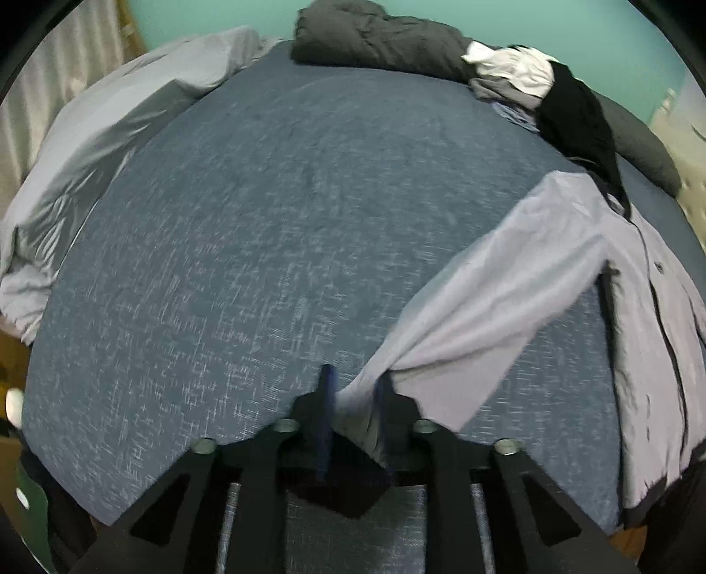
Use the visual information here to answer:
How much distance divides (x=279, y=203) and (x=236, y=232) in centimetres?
5.9

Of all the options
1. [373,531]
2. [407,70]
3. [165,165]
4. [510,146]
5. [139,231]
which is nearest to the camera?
[373,531]

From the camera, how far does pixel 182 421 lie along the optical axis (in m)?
0.17

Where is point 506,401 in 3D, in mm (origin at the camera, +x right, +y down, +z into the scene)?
(136, 92, 203)

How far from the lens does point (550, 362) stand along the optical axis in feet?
0.74

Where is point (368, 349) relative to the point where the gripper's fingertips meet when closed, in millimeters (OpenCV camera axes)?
(12, 6, 85)

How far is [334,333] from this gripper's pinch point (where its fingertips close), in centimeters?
9.0

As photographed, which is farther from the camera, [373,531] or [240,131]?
[240,131]

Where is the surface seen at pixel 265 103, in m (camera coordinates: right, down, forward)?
(-0.185, -0.404, 0.434)

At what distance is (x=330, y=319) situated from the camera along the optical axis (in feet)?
0.73

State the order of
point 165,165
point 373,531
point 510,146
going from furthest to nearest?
1. point 510,146
2. point 165,165
3. point 373,531

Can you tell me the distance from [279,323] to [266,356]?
30 millimetres

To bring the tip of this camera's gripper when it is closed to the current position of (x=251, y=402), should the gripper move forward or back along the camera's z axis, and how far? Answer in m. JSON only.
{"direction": "forward", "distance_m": 0.055}

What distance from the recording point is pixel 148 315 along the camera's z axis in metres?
0.21

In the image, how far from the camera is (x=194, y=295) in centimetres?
22.1

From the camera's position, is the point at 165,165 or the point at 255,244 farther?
the point at 165,165

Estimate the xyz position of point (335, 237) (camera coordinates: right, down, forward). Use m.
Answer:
(-0.019, -0.060, 0.265)

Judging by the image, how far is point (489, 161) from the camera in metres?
0.38

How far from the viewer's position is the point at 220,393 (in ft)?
0.61

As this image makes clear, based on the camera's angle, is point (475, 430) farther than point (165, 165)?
No

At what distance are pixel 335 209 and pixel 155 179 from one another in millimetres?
294

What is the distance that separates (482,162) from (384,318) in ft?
1.11

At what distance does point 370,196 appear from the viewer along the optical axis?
0.986ft

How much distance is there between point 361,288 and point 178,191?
28.2cm

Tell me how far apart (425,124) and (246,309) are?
451 mm

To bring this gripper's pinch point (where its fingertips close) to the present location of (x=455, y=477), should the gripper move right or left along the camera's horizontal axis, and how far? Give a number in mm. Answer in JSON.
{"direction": "right", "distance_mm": 26}

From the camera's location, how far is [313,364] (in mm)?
205
